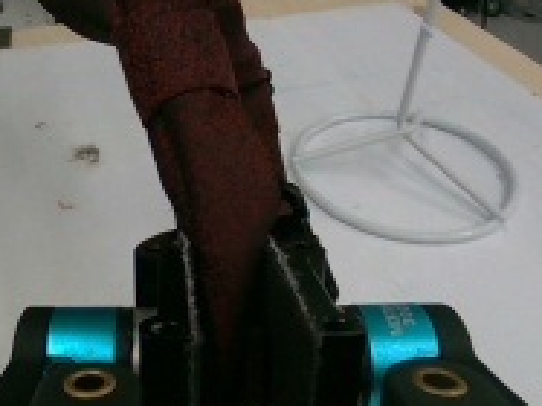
how far between the spot at pixel column 540, row 7 and the spot at pixel column 189, row 242
Measure in cm. Digits only. 288.3
Camera-to-spot at pixel column 334, row 381 range? Measure in cm. Digits only. 7.9
Between the spot at pixel column 497, row 343 and the spot at pixel column 305, row 175, which is further from where the shot was taken? spot at pixel column 305, row 175
Find the depth of the spot at pixel column 384, row 198. Measure in cm. Digits only. 39.9
Estimate how far from the lens the spot at pixel column 540, row 7 is. Measure in cm. Digits only. 268.9
Can you tell how far the spot at pixel column 369, row 265 is from the camera? Measure in cm. Digits only. 35.0
